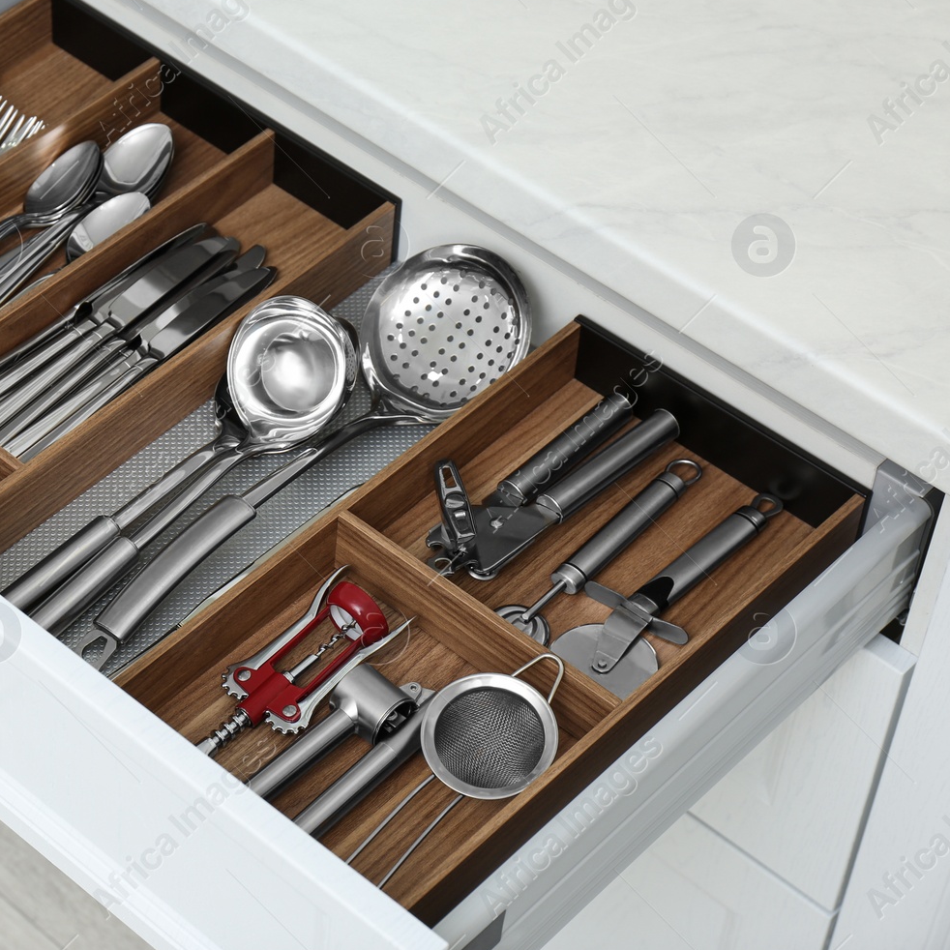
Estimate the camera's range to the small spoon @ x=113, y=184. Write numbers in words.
One hundred fifty-four centimetres
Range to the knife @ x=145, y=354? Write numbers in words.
One hundred forty-seven centimetres
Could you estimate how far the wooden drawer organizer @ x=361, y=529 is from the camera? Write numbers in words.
One hundred thirty-four centimetres
